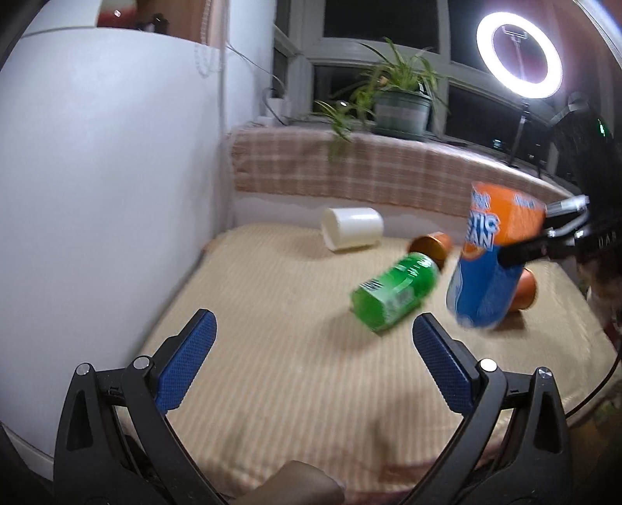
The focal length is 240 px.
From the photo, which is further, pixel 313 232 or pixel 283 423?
pixel 313 232

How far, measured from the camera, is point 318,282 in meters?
0.348

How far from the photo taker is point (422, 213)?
46.4 centimetres

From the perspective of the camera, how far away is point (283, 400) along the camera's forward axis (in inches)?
7.60

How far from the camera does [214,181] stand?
459mm

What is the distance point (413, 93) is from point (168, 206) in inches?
20.87

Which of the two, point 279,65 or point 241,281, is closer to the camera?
point 241,281

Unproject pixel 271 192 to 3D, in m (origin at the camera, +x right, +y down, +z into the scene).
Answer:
(-0.086, -0.114, 0.493)

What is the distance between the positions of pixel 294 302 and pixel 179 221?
0.243 meters

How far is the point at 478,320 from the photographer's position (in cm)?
15.2

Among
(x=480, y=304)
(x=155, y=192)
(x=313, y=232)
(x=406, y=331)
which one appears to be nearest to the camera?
(x=480, y=304)

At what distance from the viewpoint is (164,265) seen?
13.22 inches

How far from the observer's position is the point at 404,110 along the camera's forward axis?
0.442 metres

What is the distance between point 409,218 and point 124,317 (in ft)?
1.774

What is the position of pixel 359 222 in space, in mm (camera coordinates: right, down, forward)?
(79, -40, 397)

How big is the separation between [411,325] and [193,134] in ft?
1.502

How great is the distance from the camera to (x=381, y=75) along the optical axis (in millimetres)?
409
